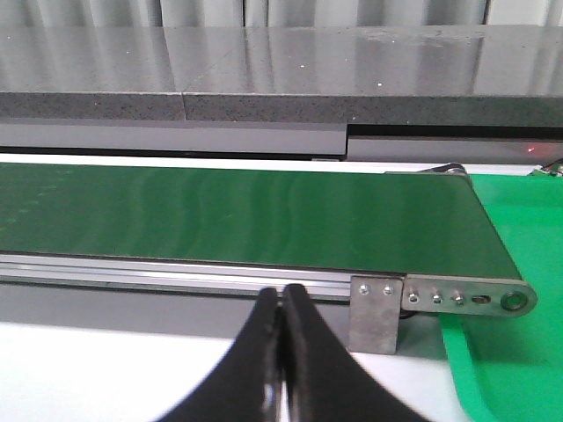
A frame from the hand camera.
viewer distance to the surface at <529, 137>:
57.4 cm
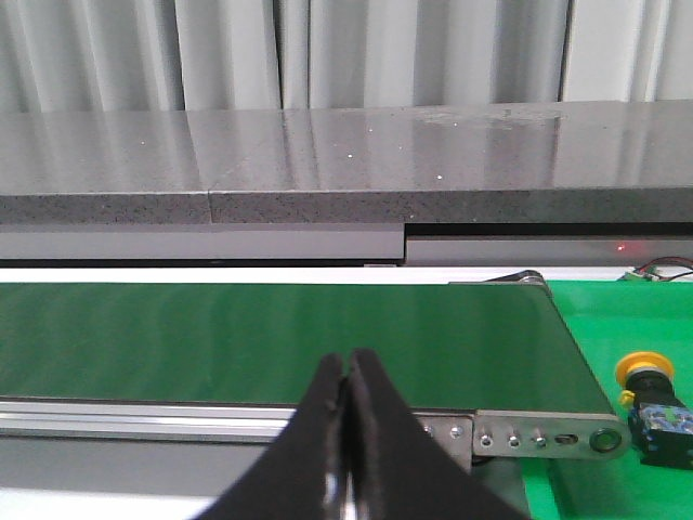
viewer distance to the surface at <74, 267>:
66.3 cm
